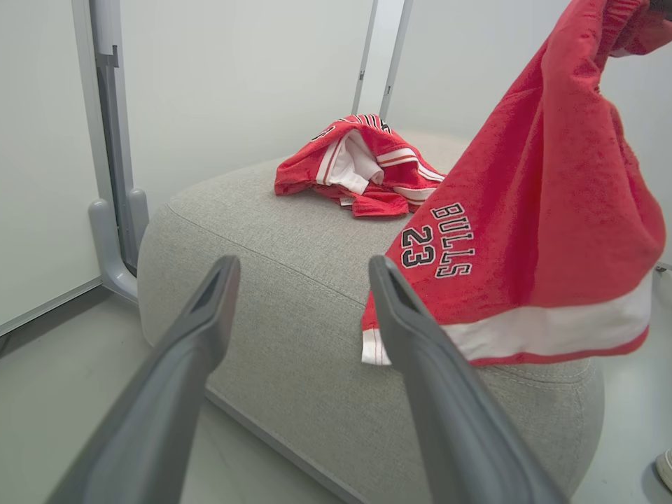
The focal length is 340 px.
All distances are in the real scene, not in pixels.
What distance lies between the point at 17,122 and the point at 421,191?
0.562 metres

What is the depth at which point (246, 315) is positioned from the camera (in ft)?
1.174

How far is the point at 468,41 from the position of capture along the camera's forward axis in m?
1.140

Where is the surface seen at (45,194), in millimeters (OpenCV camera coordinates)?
(-464, -91, 505)

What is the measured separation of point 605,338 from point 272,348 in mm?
271

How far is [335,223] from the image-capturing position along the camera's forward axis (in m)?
0.389

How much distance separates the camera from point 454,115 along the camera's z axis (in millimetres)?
1263

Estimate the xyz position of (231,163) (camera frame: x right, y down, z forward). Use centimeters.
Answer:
(-27.6, -23.5, 88.3)

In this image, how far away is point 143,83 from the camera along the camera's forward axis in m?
0.583

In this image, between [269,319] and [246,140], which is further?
[246,140]

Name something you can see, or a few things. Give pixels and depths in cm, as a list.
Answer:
- held garment (532,210): 23.0 cm

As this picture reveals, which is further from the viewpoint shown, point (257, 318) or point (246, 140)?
point (246, 140)

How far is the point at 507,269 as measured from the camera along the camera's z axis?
9.60 inches

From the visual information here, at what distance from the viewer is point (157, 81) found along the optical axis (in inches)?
23.85

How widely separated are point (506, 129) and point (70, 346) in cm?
74.9

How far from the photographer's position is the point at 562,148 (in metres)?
0.194

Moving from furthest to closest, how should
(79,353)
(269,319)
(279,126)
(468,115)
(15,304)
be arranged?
(468,115) > (279,126) > (79,353) > (15,304) > (269,319)

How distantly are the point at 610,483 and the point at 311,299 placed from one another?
612mm
